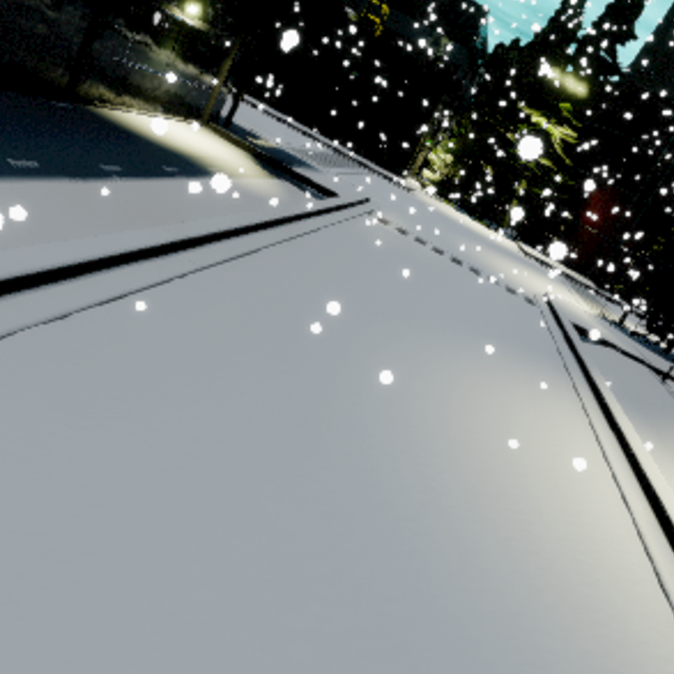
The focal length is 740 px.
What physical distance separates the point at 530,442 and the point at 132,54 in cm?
1393

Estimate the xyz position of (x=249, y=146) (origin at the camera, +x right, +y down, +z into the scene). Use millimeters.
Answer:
(-2697, -5972, 23701)

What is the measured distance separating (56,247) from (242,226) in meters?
5.36

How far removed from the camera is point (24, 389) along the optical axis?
542cm

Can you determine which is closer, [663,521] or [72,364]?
[72,364]

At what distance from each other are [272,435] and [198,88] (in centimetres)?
1841

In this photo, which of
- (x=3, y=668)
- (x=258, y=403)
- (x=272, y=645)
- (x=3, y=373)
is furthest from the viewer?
(x=258, y=403)

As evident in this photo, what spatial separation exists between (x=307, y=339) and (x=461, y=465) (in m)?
2.71

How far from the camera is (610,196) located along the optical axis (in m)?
48.2

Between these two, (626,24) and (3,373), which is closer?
(3,373)

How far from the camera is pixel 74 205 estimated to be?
10.8m

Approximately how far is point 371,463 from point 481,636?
2184 millimetres

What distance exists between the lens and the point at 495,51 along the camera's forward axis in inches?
3046

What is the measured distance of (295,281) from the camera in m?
12.0

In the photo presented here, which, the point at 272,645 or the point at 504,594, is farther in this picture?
the point at 504,594

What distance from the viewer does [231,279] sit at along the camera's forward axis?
10446 millimetres

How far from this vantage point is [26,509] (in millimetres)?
4283

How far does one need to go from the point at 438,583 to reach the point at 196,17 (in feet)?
60.6

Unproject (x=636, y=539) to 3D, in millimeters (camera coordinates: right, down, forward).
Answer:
(3608, 2442, 8579)

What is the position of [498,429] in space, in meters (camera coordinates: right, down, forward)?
(2.23, 1.28, 9.98)

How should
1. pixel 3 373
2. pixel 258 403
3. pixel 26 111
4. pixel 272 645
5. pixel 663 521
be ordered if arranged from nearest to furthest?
pixel 272 645, pixel 3 373, pixel 258 403, pixel 663 521, pixel 26 111

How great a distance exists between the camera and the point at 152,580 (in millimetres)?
4204

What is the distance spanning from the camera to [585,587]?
265 inches
